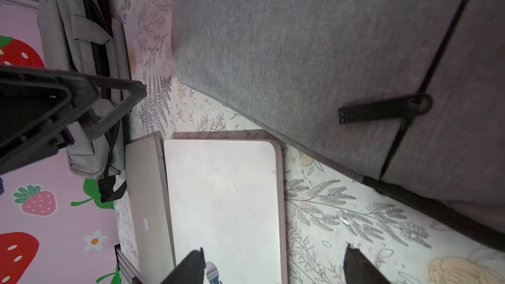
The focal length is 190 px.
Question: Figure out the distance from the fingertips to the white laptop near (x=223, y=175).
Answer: 12.8 centimetres.

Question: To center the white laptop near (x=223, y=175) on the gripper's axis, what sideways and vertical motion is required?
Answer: Left by 5.5 centimetres, down by 2.5 centimetres.

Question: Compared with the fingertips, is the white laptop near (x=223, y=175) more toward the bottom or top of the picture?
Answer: Top.

